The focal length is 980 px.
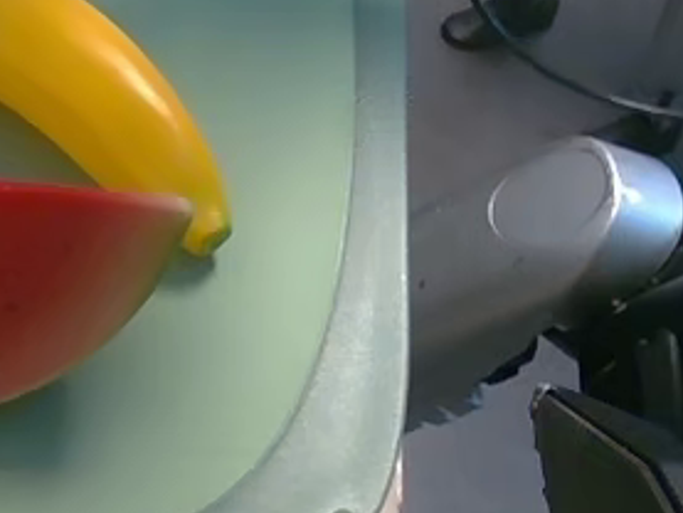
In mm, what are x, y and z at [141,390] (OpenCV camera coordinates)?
(-42, 28, 202)

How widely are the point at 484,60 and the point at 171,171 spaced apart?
129.2cm

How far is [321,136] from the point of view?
0.261 meters

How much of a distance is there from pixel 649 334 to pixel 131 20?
0.308m

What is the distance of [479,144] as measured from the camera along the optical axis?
1.368m

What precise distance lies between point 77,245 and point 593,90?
1388mm

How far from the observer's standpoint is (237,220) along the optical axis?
237 mm

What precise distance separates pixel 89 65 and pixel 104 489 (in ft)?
0.316

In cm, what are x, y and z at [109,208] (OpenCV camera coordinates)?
(-3.8, -0.8, 15.8)

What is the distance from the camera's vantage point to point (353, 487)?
0.201 m

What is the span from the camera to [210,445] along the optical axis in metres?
0.198

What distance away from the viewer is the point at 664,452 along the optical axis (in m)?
0.108

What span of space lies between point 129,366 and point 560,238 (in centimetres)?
30.5

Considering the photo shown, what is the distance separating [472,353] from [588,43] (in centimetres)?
111.4

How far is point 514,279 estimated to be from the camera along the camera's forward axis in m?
0.484

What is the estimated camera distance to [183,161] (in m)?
0.218

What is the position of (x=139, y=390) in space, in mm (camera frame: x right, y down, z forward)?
(-43, 28, 202)

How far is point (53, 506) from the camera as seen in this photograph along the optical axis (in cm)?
18.1
